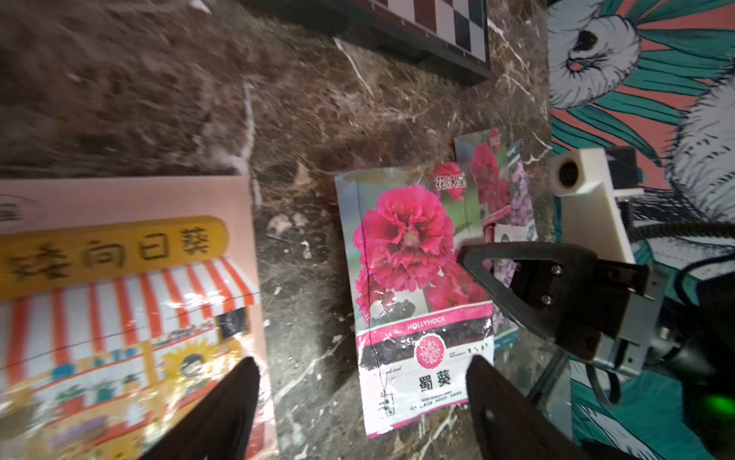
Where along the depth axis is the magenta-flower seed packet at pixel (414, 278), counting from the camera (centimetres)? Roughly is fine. 18
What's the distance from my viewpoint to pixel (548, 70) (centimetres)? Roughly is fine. 53
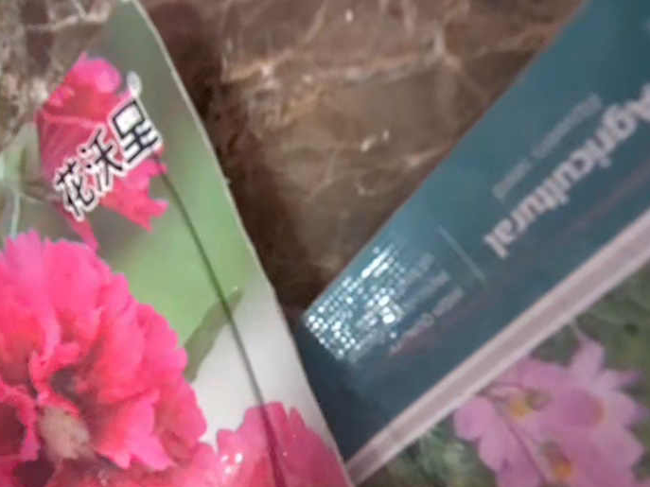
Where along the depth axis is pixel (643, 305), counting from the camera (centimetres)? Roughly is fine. 7
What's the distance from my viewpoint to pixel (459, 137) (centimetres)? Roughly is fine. 9
